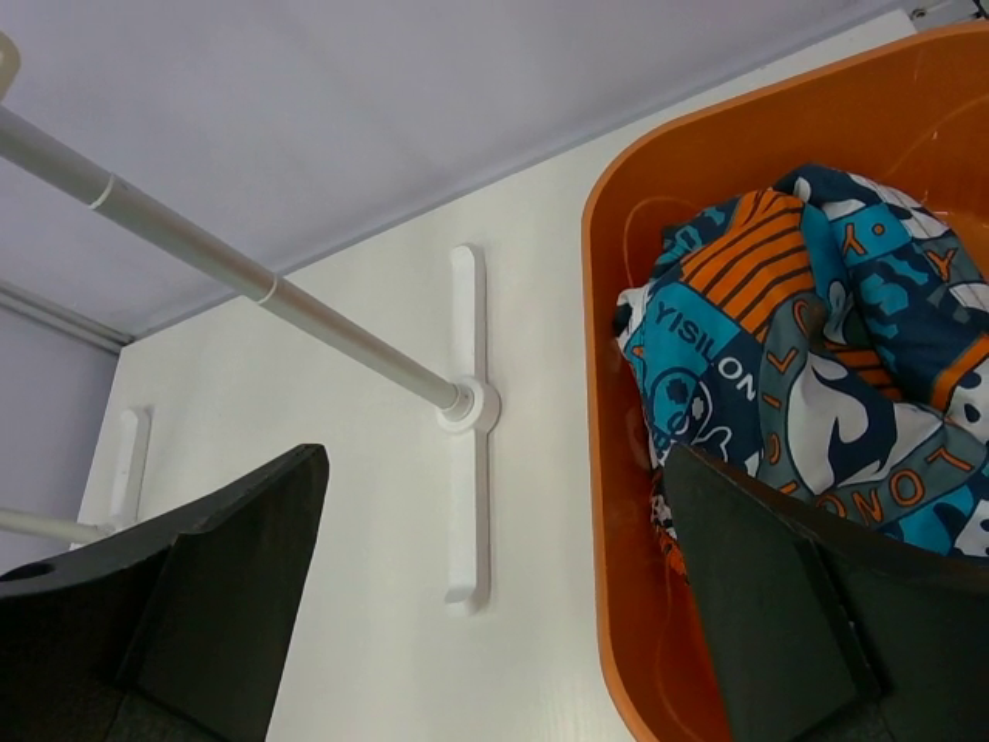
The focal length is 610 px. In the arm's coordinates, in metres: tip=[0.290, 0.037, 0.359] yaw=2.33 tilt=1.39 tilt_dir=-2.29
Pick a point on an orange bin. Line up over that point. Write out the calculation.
Orange bin: pixel (618, 512)
Going straight down, the gripper lands at: (734, 611)
Gap right in the picture: about -0.030 m
Gap up in the picture: about 0.038 m
Picture right, in the arm's axes = (cos(yaw), sin(yaw)) = (cos(2.33), sin(2.33)) = (-0.688, 0.725)
Picture up, in the arm's axes = (-sin(yaw), cos(yaw)) = (-0.725, -0.688)
Move = gap right * picture right + gap up * picture up = -0.030 * (-0.688, 0.725) + 0.038 * (-0.725, -0.688) = (-0.007, -0.048) m
Goal = tip + move = (0.290, 0.037) + (-0.007, -0.048) = (0.283, -0.011) m
Distance to move = sqrt((-0.007)^2 + (-0.048)^2) = 0.049 m
Lined up before moving (within 0.02 m)? 0.049 >= 0.02, so no
